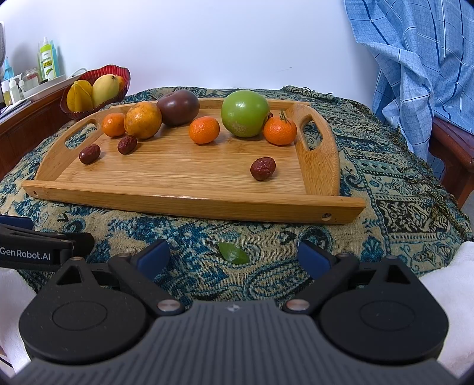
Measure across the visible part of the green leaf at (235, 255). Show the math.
Actual span ≈ 2.5 cm
Opposite edges: (218, 245), (247, 262)
Span in pixels = √((247 - 218)² + (262 - 245)²) = 34 px
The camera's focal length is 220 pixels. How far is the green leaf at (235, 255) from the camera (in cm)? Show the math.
Distance = focal length · actual span / span in pixels = 220 · 2.5 / 34 = 16.2 cm
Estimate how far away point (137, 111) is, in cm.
24.9
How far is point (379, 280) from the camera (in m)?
0.061
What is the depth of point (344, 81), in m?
0.589
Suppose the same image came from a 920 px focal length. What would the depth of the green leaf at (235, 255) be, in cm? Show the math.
Distance = focal length · actual span / span in pixels = 920 · 2.5 / 34 = 67.6 cm
